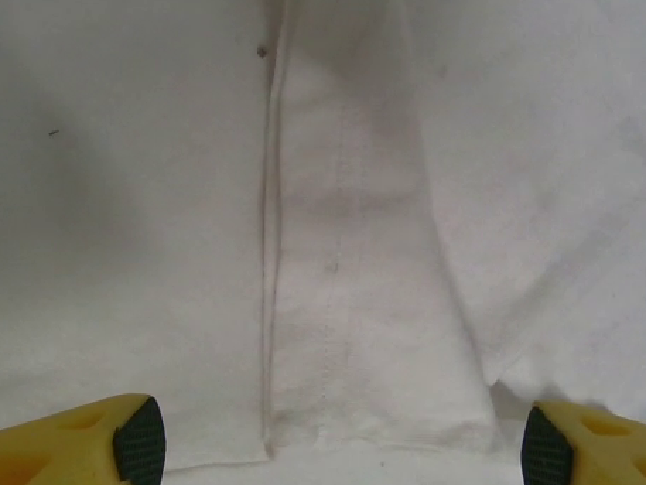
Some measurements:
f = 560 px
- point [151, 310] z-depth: 5.2 inches
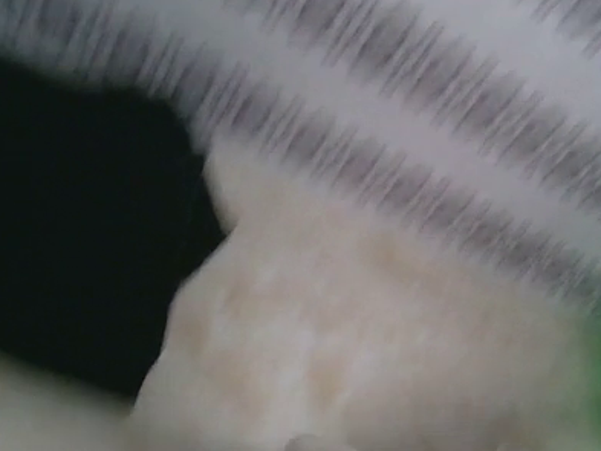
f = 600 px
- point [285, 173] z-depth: 25.5 inches
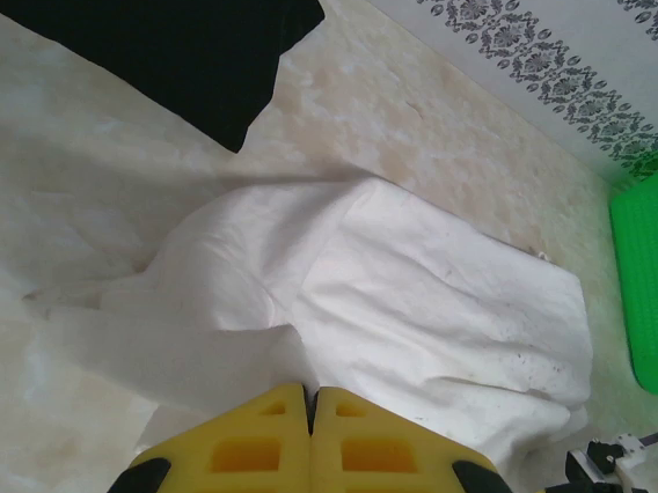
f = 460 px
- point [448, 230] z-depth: 17.6 inches
